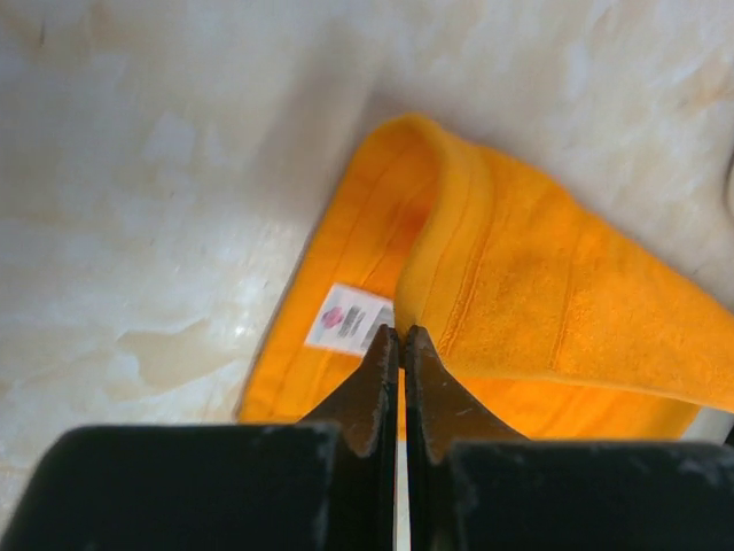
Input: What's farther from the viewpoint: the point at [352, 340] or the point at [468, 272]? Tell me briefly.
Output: The point at [352, 340], by depth.
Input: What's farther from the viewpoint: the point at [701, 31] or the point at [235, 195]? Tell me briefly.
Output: the point at [701, 31]
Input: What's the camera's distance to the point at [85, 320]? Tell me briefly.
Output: Around 17.1 centimeters.
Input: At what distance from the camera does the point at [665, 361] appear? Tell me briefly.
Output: Approximately 27.5 centimeters.
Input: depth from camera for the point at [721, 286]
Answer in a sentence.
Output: That's 39.7 centimeters.
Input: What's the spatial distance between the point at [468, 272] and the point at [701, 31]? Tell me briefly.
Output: Roughly 20.1 centimeters.
